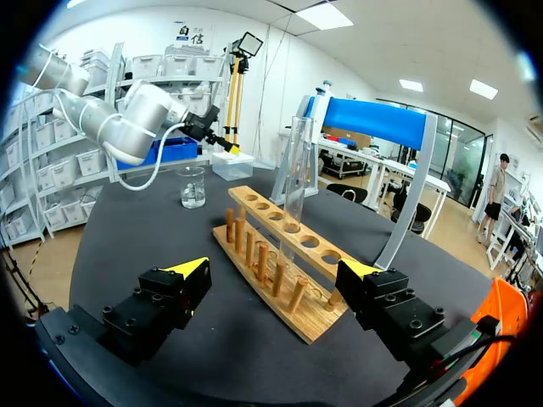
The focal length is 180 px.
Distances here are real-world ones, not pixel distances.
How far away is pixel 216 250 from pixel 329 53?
416.0cm

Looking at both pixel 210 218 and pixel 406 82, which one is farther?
pixel 406 82

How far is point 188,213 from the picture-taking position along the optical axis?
364 mm

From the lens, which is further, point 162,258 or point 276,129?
point 276,129

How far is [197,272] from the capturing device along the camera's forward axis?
8.1 cm

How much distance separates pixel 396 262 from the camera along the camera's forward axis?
0.266 meters

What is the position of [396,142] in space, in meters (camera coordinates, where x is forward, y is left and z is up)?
(0.235, -0.200, 0.091)

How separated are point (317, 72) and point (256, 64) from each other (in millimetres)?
1409

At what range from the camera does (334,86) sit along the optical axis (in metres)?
3.246

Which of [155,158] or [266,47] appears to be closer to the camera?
[155,158]

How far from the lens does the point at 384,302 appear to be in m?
0.054

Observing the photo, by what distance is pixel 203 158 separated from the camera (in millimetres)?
1730

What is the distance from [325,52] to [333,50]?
225 millimetres

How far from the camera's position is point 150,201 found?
0.385m

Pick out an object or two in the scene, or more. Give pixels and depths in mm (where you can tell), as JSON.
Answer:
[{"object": "rack", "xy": [284, 271]}, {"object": "tube", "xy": [294, 181], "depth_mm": 176}]

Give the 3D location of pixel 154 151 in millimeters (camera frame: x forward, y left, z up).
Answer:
(1345, 1112, 431)

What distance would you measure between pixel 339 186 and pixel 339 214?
2.694ft

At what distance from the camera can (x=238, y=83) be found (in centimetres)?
177.1
